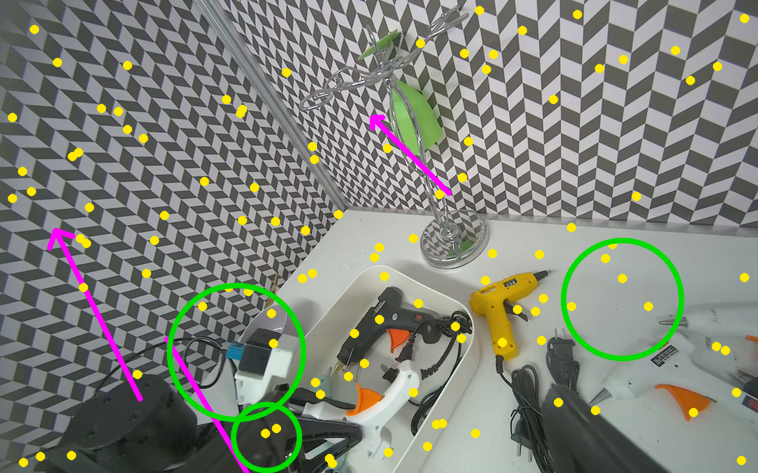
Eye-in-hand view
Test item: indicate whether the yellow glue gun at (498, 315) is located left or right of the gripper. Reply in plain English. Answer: The lateral correction needed for the yellow glue gun at (498, 315) is to the right.
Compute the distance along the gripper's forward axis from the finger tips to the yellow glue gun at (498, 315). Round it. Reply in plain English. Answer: Counting only the direction the gripper points, the yellow glue gun at (498, 315) is ahead of the jaw tips by 25 cm.
